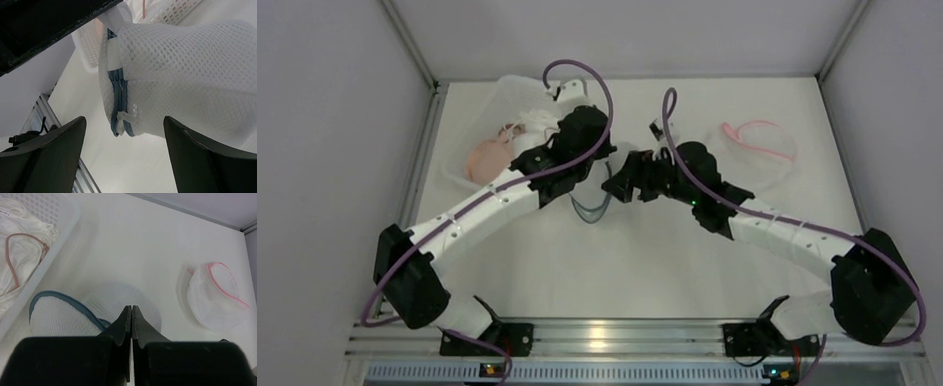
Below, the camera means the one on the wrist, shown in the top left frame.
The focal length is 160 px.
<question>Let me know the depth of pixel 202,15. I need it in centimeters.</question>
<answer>approx. 32.0 cm</answer>
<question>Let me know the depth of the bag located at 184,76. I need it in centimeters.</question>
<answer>approx. 13.9 cm</answer>
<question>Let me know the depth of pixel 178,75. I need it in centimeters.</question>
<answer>approx. 13.8 cm</answer>
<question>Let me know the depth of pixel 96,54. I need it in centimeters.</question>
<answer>approx. 39.7 cm</answer>
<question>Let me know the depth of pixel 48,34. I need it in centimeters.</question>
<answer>approx. 8.3 cm</answer>
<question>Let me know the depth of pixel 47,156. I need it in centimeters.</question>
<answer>approx. 7.8 cm</answer>
